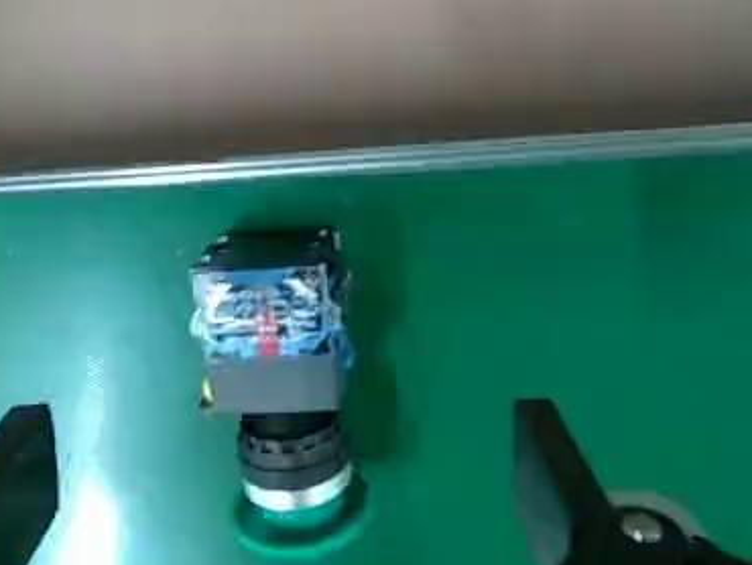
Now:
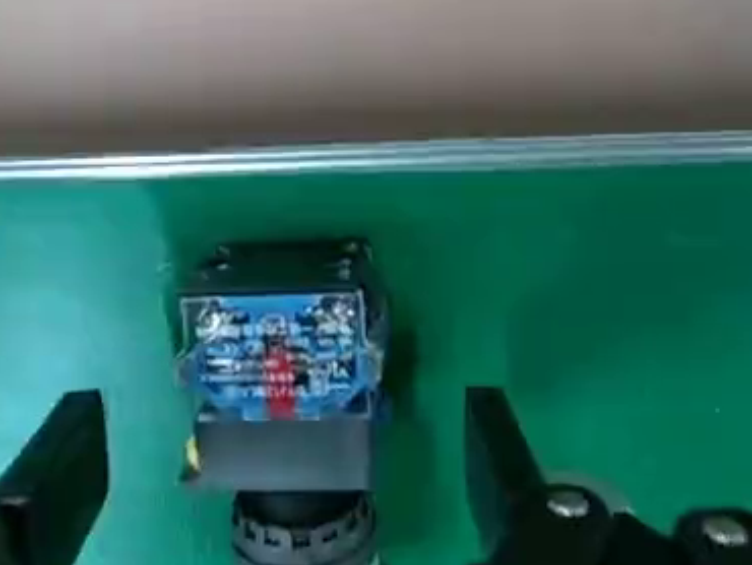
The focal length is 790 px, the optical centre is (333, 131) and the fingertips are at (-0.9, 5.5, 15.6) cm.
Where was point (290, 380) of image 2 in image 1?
[274, 331]
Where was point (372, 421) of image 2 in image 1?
[338, 359]
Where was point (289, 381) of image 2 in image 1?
[274, 331]
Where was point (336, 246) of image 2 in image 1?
[313, 232]
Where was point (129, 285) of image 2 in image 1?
[151, 266]
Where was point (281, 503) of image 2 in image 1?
[273, 421]
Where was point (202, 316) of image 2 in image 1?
[208, 286]
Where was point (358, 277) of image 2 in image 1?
[323, 254]
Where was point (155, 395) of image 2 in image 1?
[178, 345]
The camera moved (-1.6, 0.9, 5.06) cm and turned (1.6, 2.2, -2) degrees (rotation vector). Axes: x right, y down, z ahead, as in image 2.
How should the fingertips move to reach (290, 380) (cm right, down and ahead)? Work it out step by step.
Same point in image 1: (274, 331)
Lens distortion: small
Without the rotation = (274, 331) rotated by (-1.6, -2.2, 2) degrees = (235, 353)
Disparity in x = 235 - 290 = -55 px
Pixels from centre = 235 - 333 = -98 px
Depth = (focal length * move right - pixels from centre * move ahead) / disparity = (790 * (-1.6) - (-98) * 5.06) / (-55) = (-1264 - (-495.88)) / (-55) = -768.12 / (-55) = 14.0 cm
Right of the camera = (x - centre x) * depth / focal length = (290 - 333) * 14.0 / 790 = -0.8 cm
Down from the camera = (y - centre y) * depth / focal length = (380 - 131) * 14.0 / 790 = 4.4 cm
From the fingertips = (right, down, depth) - fingertips = (-0.8, 4.4, 14.0) - (-0.9, 5.5, 15.6) = (0.1, -1.1, -1.6) cm
Would the fingertips close on that exact spot? maybe
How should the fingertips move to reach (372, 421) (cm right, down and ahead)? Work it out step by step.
Same point in image 1: (338, 359)
Lens distortion: small
Without the rotation = (338, 359) rotated by (-1.6, -2.2, 2) degrees = (299, 383)
Disparity in x = 299 - 372 = -73 px
Pixels from centre = 299 - 333 = -34 px
Depth = (focal length * move right - pixels from centre * move ahead) / disparity = (790 * (-1.6) - (-34) * 5.06) / (-73) = (-1264 - (-172.04)) / (-73) = -1091.96 / (-73) = 15.0 cm
Right of the camera = (x - centre x) * depth / focal length = (372 - 333) * 15.0 / 790 = 0.7 cm
Down from the camera = (y - centre y) * depth / focal length = (421 - 131) * 15.0 / 790 = 5.5 cm
From the fingertips = (right, down, depth) - fingertips = (0.7, 5.5, 15.0) - (-0.9, 5.5, 15.6) = (1.6, 0.0, -0.6) cm
Would the fingertips close on that exact spot? yes
